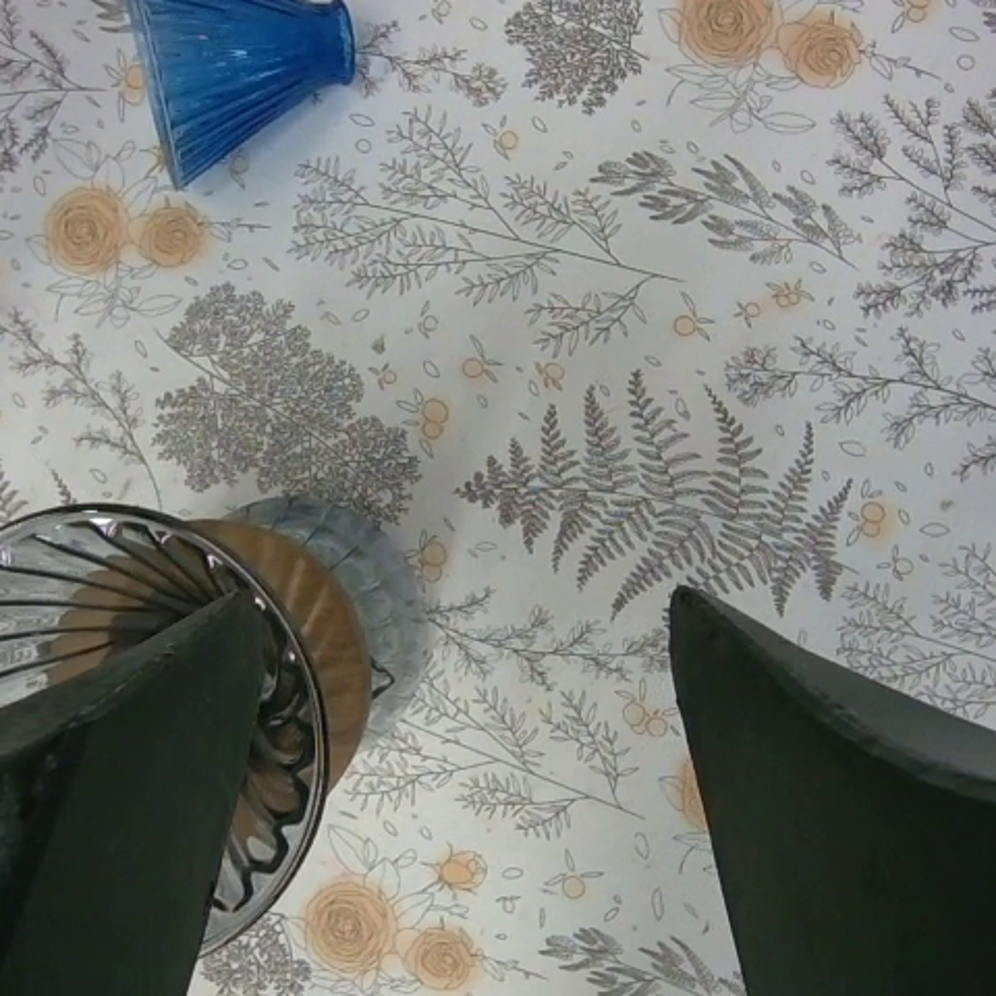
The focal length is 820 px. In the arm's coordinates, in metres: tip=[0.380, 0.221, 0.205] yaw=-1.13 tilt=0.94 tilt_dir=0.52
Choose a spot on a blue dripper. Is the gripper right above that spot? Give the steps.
Blue dripper: pixel (229, 63)
Going straight down, the gripper lands at: (522, 580)
Gap right in the image: about -0.106 m
Gap up in the image: about 0.199 m
Image right, in the arm's axes = (cos(yaw), sin(yaw)) = (cos(-1.13), sin(-1.13)) = (0.427, -0.904)
Image up, in the arm's axes = (-sin(yaw), cos(yaw)) = (0.904, 0.427)
Move = gap right * image right + gap up * image up = -0.106 * (0.427, -0.904) + 0.199 * (0.904, 0.427) = (0.135, 0.181) m
Target = tip + move = (0.380, 0.221) + (0.135, 0.181) = (0.515, 0.402) m
Length of the move = sqrt(0.135^2 + 0.181^2) = 0.226 m
Lined up (within 0.02 m)? 0.226 >= 0.02, so no
